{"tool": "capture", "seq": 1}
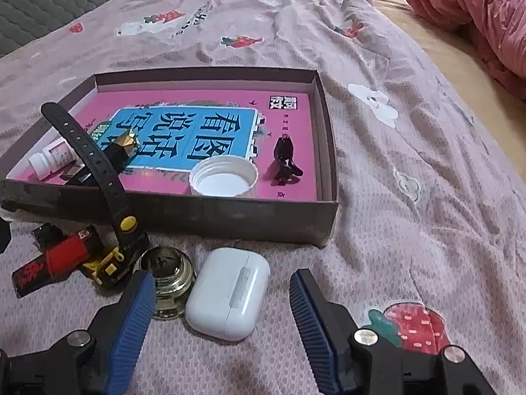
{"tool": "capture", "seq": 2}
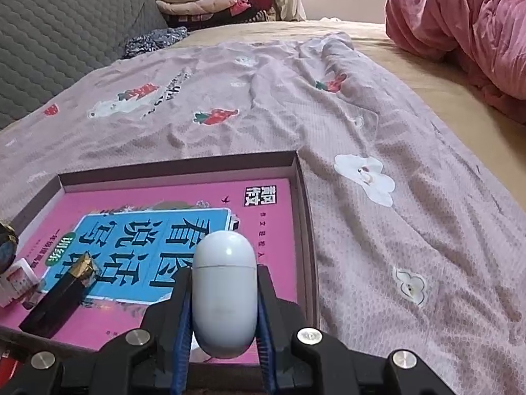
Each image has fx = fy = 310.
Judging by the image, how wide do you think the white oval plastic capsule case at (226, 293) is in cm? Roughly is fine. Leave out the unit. 2
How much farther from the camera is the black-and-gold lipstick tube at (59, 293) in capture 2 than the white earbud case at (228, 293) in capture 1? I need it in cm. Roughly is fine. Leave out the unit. 3
